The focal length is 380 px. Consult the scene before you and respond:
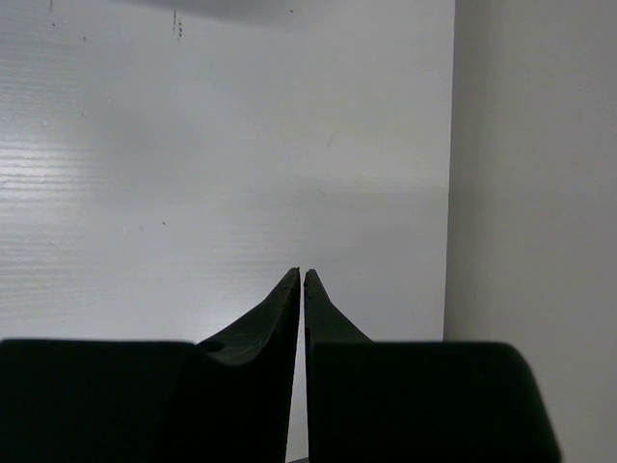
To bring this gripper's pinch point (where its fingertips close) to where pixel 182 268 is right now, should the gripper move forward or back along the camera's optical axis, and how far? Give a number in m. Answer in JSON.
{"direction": "forward", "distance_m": 0.117}

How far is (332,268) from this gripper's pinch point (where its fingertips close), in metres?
0.16

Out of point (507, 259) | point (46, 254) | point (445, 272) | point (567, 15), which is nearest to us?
point (46, 254)

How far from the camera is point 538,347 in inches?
11.63

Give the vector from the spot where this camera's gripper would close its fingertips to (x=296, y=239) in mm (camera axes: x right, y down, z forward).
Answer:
(-10, -11, 147)

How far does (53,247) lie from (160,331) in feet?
0.29

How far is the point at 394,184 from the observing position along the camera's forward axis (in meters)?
0.32

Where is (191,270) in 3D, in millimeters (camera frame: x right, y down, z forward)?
(-89, 30, 269)

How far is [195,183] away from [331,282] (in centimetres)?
13.1

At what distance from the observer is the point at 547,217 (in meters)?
0.28

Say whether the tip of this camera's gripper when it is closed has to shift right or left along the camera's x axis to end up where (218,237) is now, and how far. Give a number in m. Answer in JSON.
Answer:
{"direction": "left", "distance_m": 0.065}

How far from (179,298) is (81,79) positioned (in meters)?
0.15

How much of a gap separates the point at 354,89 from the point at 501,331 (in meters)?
0.24

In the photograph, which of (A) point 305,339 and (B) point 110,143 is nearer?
(A) point 305,339

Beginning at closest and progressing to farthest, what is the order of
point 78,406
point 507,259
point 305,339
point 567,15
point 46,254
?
point 78,406 → point 305,339 → point 46,254 → point 567,15 → point 507,259

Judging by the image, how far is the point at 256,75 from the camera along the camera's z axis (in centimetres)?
27.2

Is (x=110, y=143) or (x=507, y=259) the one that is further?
(x=507, y=259)

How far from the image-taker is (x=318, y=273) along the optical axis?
0.30 meters

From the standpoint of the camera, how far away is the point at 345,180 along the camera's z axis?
1.004 feet

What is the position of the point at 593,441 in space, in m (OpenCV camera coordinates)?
(0.191, 0.147, 0.259)

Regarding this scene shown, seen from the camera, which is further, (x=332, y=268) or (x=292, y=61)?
(x=332, y=268)

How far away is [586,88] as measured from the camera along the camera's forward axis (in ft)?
0.83

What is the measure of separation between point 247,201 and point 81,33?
146 millimetres

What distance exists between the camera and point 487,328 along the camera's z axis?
0.34 metres

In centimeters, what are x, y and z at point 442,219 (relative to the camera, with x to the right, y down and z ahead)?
(11.4, -0.9, 34.4)

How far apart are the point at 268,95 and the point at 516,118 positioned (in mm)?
199

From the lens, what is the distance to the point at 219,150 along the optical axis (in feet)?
0.88
